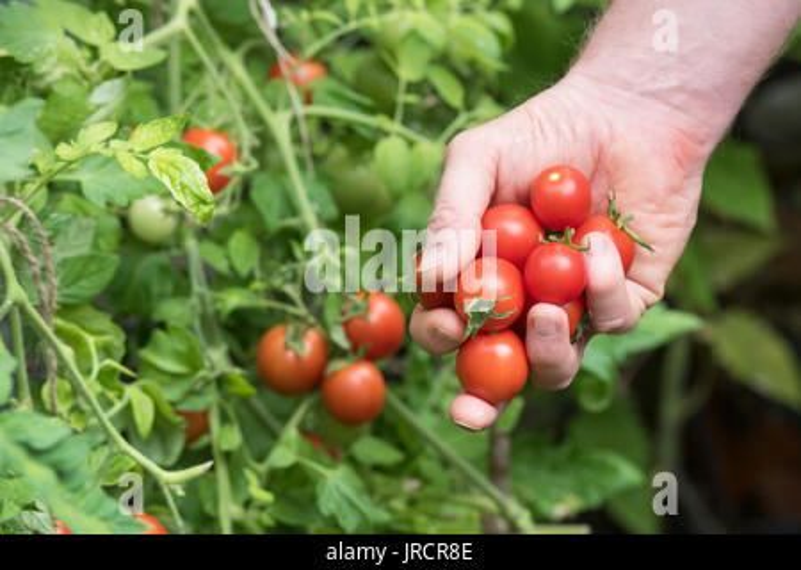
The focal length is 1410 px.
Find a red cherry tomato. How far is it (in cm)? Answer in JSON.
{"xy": [492, 366], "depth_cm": 52.1}
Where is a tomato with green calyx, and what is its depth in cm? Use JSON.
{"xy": [613, 232], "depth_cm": 54.5}
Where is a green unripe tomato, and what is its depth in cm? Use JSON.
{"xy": [152, 219], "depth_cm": 61.8}
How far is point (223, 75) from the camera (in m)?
0.667
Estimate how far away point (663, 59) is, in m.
0.603
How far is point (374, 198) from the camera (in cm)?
70.6
